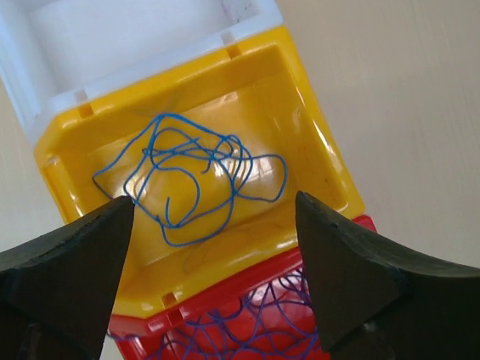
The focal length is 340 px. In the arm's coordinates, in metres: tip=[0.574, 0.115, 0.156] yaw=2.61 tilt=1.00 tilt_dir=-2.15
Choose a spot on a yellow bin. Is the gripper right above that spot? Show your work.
Yellow bin: pixel (249, 90)
Spot straight below the gripper: (210, 201)
Gap right in the picture ≈ 0.031 m
Gap up in the picture ≈ 0.085 m
Picture right, in the arm's axes = (cos(yaw), sin(yaw)) = (cos(2.61), sin(2.61)) = (-0.862, 0.507)
Picture up, in the arm's axes = (-sin(yaw), cos(yaw)) = (-0.507, -0.862)
Move = gap right · picture right + gap up · picture up = 0.031 · (-0.862, 0.507) + 0.085 · (-0.507, -0.862) = (-0.070, -0.058) m
Goal = tip + move = (0.574, 0.115) + (-0.070, -0.058) = (0.504, 0.057) m
Distance to move = √((-0.070)² + (-0.058)²) = 0.091 m
Lined up (within 0.02 m)? 0.091 ≥ 0.02, so no
